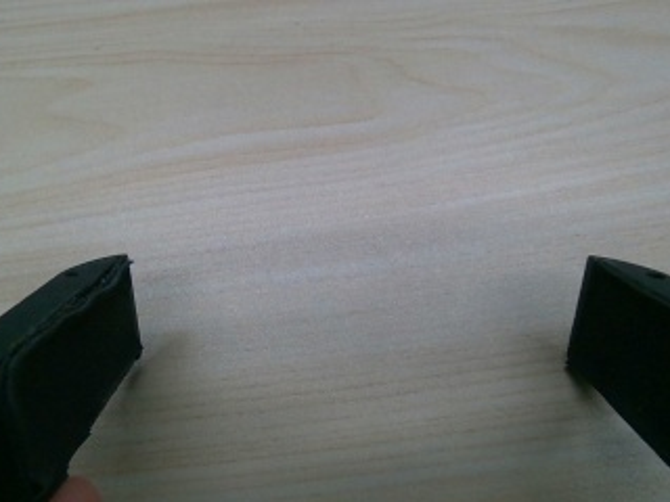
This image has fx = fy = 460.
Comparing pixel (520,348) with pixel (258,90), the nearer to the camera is pixel (520,348).
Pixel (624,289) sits 75 millimetres from the camera.
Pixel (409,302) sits 106 millimetres from the camera.
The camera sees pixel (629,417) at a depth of 76 millimetres.
